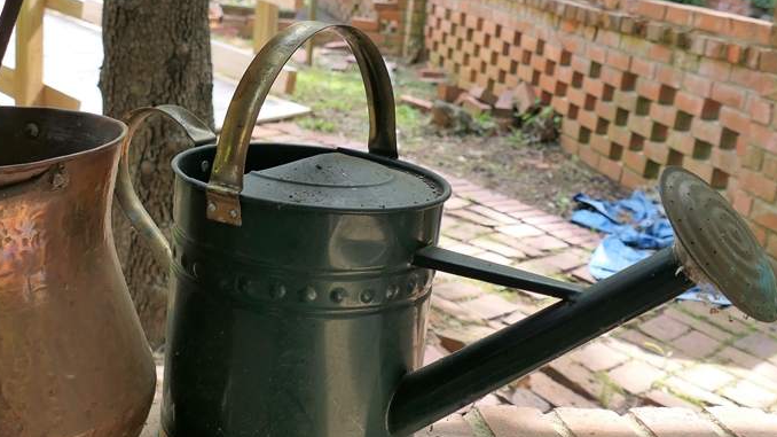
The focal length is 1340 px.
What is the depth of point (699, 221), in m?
0.92
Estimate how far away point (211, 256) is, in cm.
98.8
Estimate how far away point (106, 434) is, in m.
0.97
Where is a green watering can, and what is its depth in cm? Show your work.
Position in the image: (359, 302)
Endpoints: (171, 320), (762, 256)
Apparent span = √((762 - 171)² + (320 - 256)²) = 594 px
Actual span ≈ 43.8 cm
Depth = focal length · actual span / apparent span = 1340 · 43.8 / 594 = 98.8 cm
